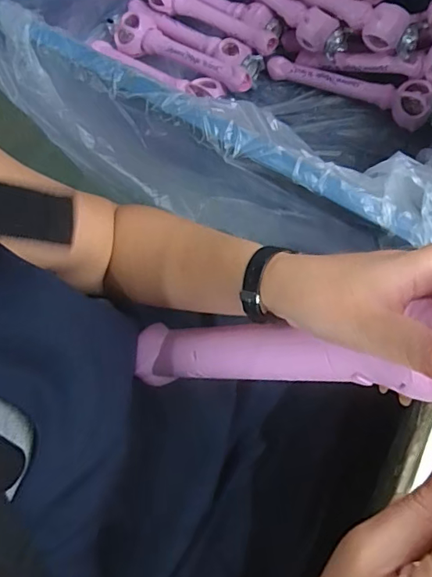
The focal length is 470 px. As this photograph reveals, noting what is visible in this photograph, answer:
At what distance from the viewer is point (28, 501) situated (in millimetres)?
266

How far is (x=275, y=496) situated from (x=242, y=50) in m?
0.74

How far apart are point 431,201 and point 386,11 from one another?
1.684 ft

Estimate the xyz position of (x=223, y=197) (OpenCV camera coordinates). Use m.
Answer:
(0.012, -0.119, 0.553)

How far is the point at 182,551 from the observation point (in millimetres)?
431

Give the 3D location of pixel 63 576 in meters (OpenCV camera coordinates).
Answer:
(-0.076, 0.139, 0.301)

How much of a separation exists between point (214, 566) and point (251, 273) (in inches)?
11.51

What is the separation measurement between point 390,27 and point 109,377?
0.73 metres

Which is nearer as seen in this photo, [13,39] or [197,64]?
[13,39]

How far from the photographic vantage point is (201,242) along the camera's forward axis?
0.33 metres

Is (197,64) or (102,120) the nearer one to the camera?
(102,120)

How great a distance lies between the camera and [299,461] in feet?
1.74

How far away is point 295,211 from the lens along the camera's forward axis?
501 mm

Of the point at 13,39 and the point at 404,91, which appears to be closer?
the point at 13,39

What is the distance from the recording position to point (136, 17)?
0.88 meters

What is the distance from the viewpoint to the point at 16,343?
250mm

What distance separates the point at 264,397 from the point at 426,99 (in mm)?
620

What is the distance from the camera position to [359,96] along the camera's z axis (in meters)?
0.84

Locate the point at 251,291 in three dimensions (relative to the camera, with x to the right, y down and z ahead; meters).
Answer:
(0.023, -0.004, 0.291)

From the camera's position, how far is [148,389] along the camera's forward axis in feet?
1.42

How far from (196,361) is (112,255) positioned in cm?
10.2
